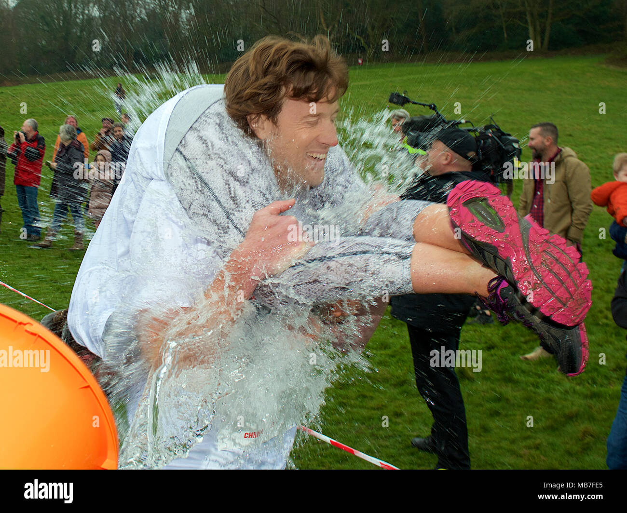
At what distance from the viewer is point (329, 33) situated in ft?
11.5

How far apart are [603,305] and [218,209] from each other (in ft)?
18.9

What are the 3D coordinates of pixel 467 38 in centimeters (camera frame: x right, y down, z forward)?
(563, -801, 1966)

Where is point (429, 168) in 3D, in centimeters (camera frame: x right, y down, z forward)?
(79, -60, 365)

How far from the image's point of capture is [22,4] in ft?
13.0

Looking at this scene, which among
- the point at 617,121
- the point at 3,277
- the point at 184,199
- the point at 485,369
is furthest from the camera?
the point at 617,121

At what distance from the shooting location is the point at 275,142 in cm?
225

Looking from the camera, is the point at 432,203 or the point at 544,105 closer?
the point at 432,203

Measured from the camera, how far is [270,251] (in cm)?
186

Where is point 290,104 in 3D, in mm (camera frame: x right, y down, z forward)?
(-98, -639, 2256)

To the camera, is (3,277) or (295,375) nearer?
(295,375)

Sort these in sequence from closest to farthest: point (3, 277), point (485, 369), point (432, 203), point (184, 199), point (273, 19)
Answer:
point (184, 199) < point (432, 203) < point (273, 19) < point (485, 369) < point (3, 277)

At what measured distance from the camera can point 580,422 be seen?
13.3 feet

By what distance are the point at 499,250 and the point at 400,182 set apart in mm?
1568

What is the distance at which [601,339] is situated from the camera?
547 centimetres

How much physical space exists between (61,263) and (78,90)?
266 centimetres

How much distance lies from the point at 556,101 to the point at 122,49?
20.8 m

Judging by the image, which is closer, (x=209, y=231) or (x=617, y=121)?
(x=209, y=231)

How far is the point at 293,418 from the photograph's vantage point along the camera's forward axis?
253 centimetres

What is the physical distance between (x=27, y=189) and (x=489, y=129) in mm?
7032

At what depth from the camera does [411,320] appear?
10.8ft

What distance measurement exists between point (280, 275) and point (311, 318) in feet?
1.47

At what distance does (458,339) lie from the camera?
3389 mm
